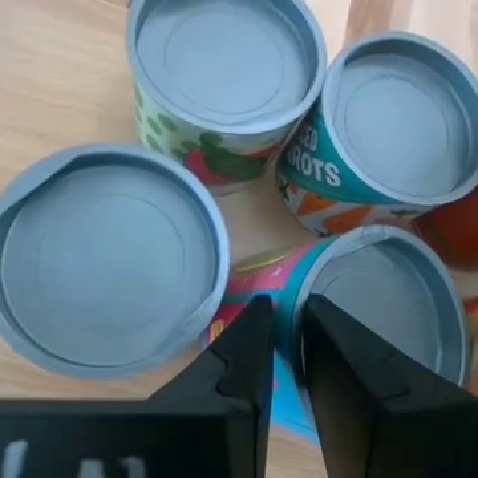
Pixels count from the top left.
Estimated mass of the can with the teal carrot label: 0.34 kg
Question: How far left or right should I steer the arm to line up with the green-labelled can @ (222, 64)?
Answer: 21 mm to the left.

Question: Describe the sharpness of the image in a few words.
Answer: Slightly soft and blurry

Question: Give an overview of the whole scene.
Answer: Several cans with grey tops and colourful labels stand or lean on a light wooden surface, seen from above. A black two-fingered gripper reaches in from the bottom, with its fingers at a pink and blue can. Part of a red-orange object shows at the right edge.

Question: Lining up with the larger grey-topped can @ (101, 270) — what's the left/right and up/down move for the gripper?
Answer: 52 mm to the left, 7 mm up.

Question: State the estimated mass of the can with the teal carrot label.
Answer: The estimated mass of the teal carrot can is 0.34 kg.

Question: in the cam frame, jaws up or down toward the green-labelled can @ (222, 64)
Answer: Up.

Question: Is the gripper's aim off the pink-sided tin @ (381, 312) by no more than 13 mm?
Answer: No.

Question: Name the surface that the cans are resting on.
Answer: A light wooden surface

